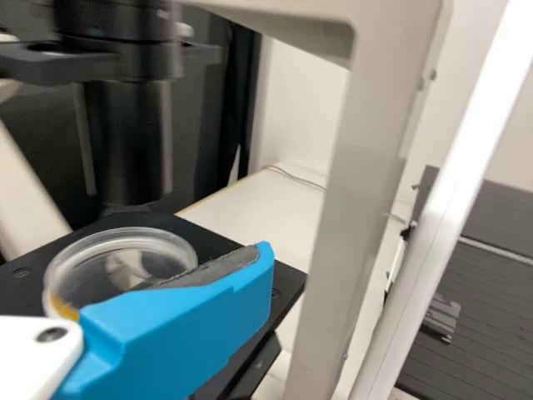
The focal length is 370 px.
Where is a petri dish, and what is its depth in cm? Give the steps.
Pixel: (110, 262)
Endpoints: (43, 295), (178, 235)
Apparent span = sqrt((178 - 43)**2 + (295 - 235)**2) = 148 px
Physical span ~ 10.2 cm
Depth = focal length * physical span / apparent span = 370 * 10.2 / 148 = 25.5 cm
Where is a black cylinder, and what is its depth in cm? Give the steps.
Pixel: (128, 112)
Endpoints: (127, 83), (129, 204)
Apparent span = sqrt((129 - 127)**2 + (204 - 83)**2) = 121 px
Physical span ~ 6.6 cm
Depth = focal length * physical span / apparent span = 370 * 6.6 / 121 = 20.2 cm
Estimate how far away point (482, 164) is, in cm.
18.8
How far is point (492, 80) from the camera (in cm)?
18.4
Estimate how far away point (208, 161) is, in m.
1.008
